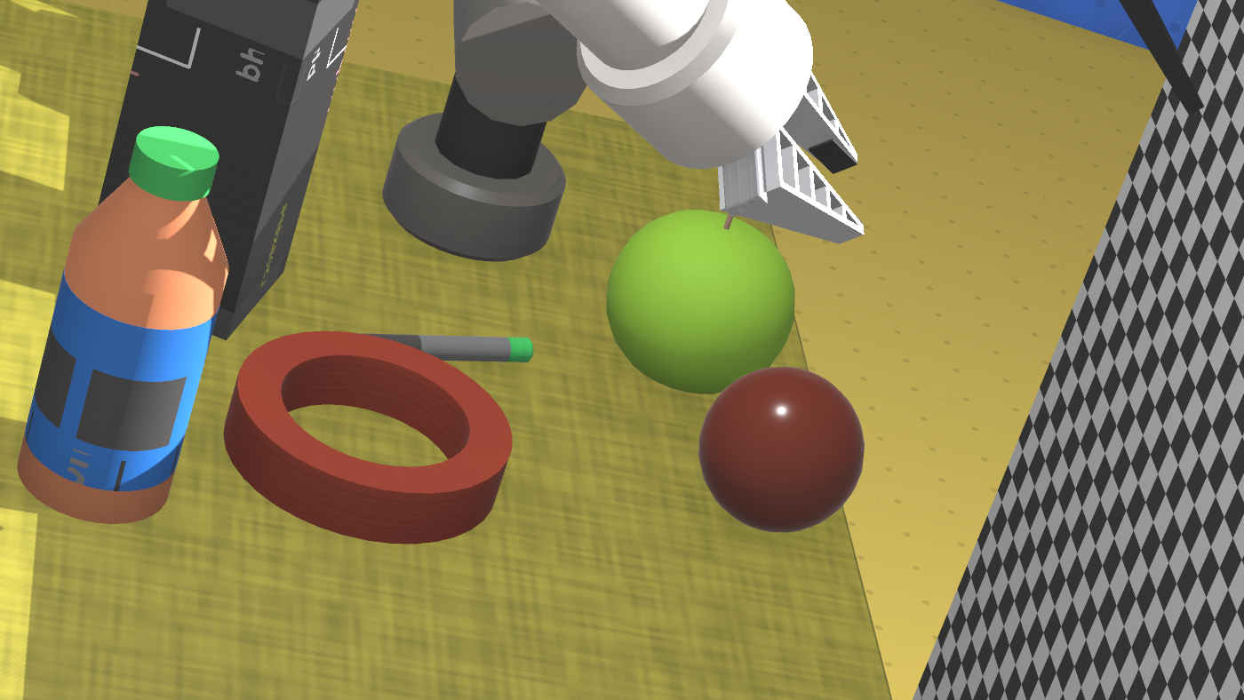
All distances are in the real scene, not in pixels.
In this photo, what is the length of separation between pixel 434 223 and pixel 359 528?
0.775 feet

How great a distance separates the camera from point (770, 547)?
1.45m

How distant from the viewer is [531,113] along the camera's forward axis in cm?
154.3

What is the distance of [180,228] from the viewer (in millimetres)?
1279

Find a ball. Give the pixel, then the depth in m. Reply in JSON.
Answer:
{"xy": [781, 449], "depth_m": 1.413}

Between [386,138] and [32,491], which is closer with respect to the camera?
[32,491]

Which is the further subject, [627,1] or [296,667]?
[296,667]

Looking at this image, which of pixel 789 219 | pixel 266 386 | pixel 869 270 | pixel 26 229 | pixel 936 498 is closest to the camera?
pixel 789 219

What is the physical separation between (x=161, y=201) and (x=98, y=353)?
6.1cm

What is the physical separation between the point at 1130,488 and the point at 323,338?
0.45 meters

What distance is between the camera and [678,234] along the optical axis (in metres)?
1.50

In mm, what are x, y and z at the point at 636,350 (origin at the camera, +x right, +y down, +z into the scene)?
(6, 0, 1503)

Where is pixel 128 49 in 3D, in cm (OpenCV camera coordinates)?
(-22.7, -13.8, 165.1)

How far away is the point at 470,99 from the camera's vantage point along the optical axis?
153.8 centimetres

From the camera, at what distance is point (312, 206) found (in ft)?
5.17

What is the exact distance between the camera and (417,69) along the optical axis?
330.0cm

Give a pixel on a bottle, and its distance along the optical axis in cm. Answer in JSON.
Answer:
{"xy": [128, 338], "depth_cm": 128.6}

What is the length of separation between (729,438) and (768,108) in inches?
9.56

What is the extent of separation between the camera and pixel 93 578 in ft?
4.26
